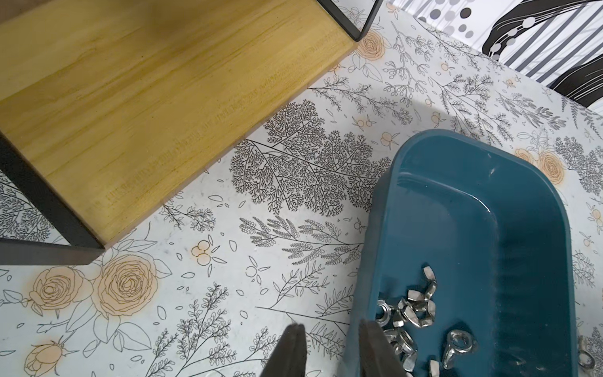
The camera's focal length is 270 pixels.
Question: Could you check if the spot at pixel <162, 113> is closer to the camera than 15 centimeters? Write 1 for yes and 0 for no.
Answer: 0

Question: Could you check if the spot at pixel <10, 127> is closer to the camera than 50 centimeters? Write 1 for yes and 0 for no.
Answer: 1

Question: Could you check if the spot at pixel <262, 65> is closer to the camera than 13 centimeters? Write 1 for yes and 0 for no.
Answer: 0

